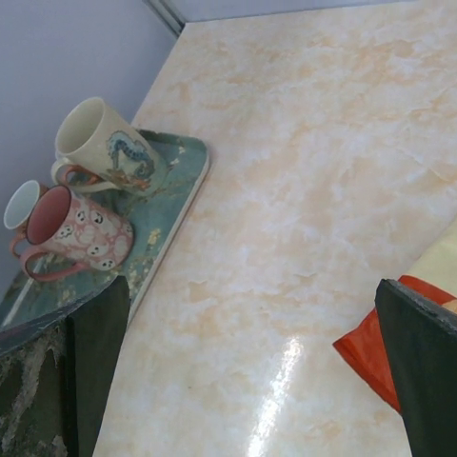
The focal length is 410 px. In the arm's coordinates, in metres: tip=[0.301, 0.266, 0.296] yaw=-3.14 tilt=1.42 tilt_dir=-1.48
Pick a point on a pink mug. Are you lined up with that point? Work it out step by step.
Pink mug: at (77, 230)
Where the gripper would land if it went straight down: (410, 393)
Gap right in the image ≈ -0.357 m
Gap up in the image ≈ 0.207 m
Image right, in the arm's axes = (cos(yaw), sin(yaw)) = (cos(-3.14), sin(-3.14)) = (-1.000, -0.002)
Image up, in the arm's axes = (-sin(yaw), cos(yaw)) = (0.002, -1.000)
Move = gap right * image right + gap up * image up = -0.357 * (-1.000, -0.002) + 0.207 * (0.002, -1.000) = (0.357, -0.206) m
Goal = tip + move = (0.301, 0.266) + (0.357, -0.206) = (0.658, 0.060) m
Length of the move = sqrt(0.357^2 + (-0.206)^2) = 0.412 m
Lined up (within 0.02 m)? 0.412 >= 0.02, so no
